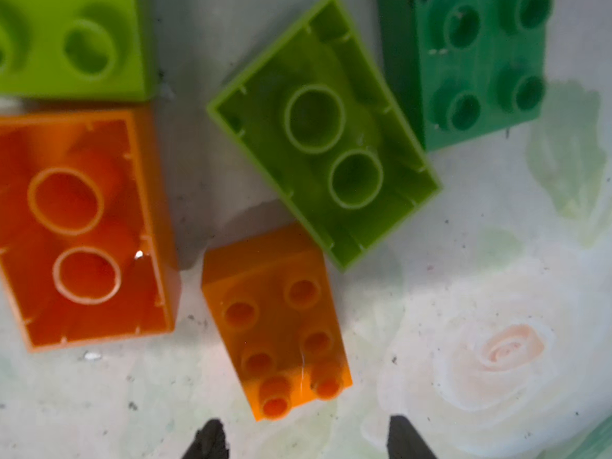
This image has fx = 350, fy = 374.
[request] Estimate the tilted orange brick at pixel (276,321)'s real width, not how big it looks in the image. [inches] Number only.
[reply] 1.2
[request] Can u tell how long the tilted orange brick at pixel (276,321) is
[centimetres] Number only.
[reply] 4.9
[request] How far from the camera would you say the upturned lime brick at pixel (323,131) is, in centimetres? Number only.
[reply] 7.7
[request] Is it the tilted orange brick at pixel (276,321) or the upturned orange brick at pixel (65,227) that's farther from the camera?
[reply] tilted orange brick
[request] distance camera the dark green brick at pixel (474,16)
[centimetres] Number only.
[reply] 7.3
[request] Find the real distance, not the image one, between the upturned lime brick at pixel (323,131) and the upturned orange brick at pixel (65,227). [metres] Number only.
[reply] 0.057
